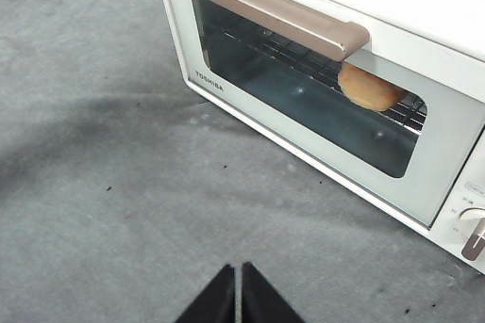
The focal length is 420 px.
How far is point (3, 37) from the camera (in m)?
0.63
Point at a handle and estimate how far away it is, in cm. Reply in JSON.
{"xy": [332, 38], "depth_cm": 24.9}
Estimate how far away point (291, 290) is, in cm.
36.3
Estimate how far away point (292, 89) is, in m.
0.43
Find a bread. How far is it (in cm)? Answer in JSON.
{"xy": [372, 96], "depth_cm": 31.1}
